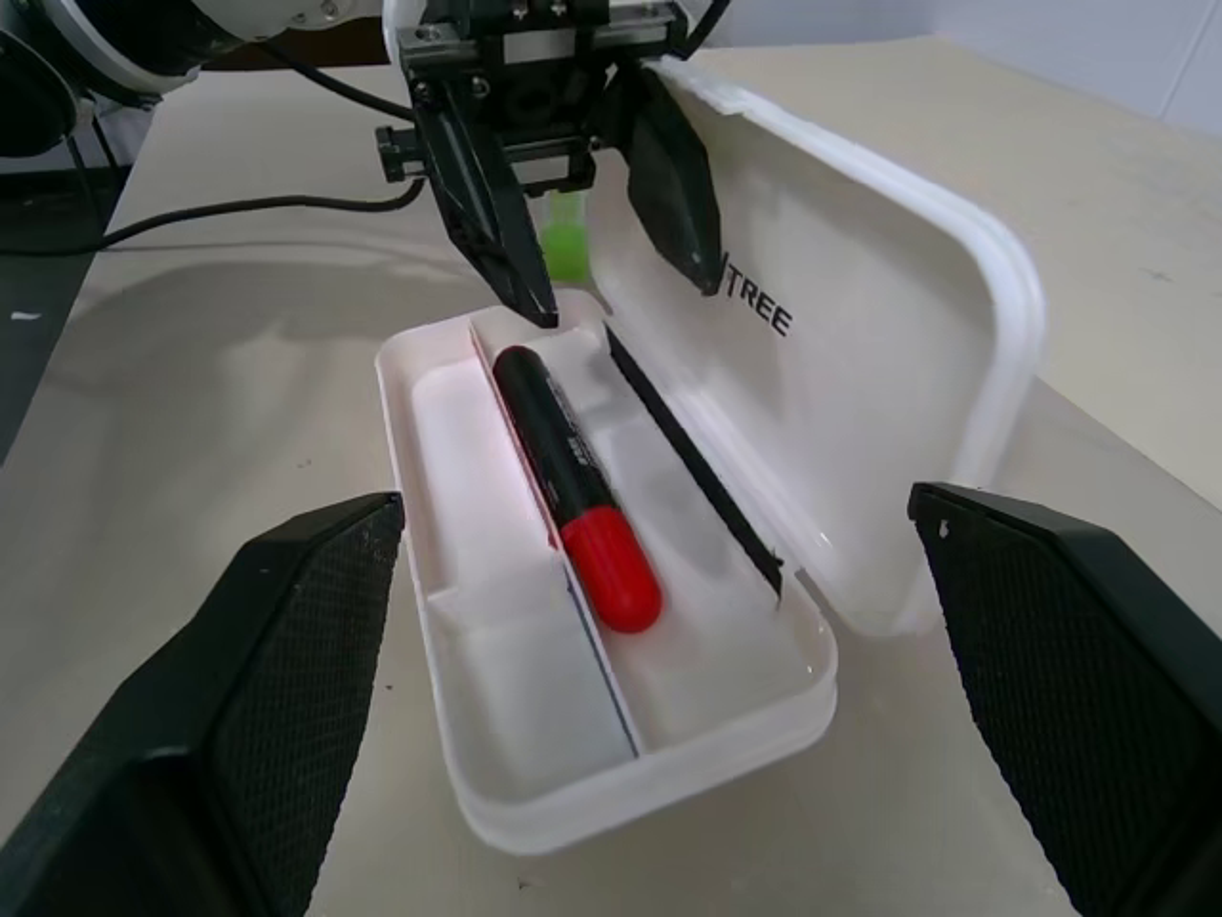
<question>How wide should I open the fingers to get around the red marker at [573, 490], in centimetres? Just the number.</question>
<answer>2.0</answer>
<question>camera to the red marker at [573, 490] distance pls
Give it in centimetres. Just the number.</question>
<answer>22.2</answer>
